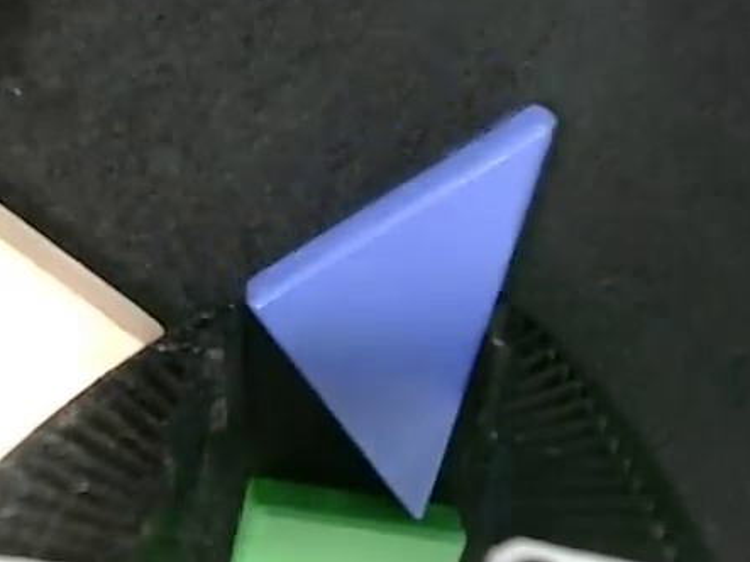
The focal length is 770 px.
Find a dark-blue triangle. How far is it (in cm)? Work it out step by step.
Location: (380, 308)
Edges: (298, 250), (490, 315)
Span in pixels = √((490 − 298)² + (315 − 250)²) = 203 px
Physical span ≈ 3.0 cm
Depth = focal length × physical span / span in pixels = 770 × 3.0 / 203 = 11.4 cm
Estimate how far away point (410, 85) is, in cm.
10.6
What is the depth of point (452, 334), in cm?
11.6
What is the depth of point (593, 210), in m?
0.115
